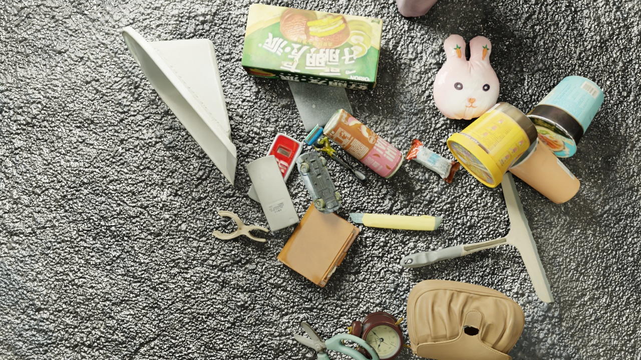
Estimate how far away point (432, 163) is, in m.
0.849
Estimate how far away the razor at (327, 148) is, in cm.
85.9
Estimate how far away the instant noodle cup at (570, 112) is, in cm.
83.4
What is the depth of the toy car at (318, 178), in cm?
84.4
